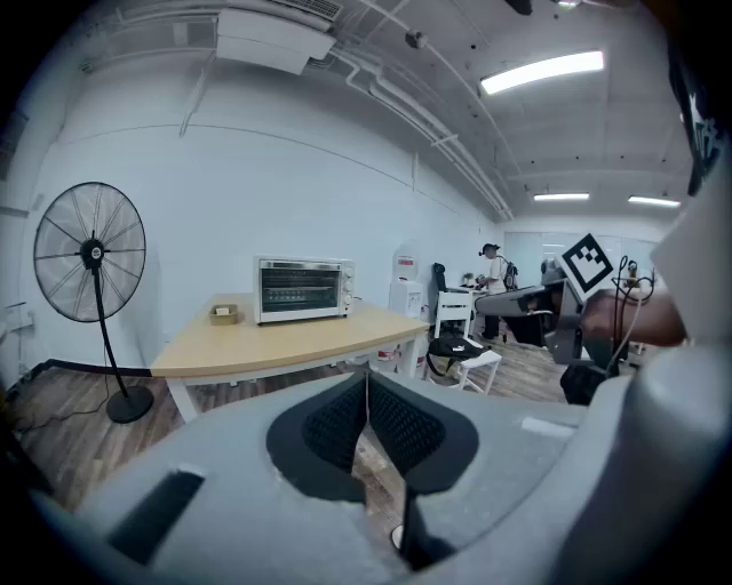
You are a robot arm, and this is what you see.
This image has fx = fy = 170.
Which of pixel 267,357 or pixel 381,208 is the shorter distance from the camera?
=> Pixel 267,357.
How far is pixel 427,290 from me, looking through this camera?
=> 2.59 m.
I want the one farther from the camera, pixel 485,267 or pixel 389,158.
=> Pixel 485,267.
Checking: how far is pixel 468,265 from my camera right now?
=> 3.37 m.
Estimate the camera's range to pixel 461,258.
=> 3.15 m.
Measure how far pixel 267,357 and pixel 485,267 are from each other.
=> 4.98 m.
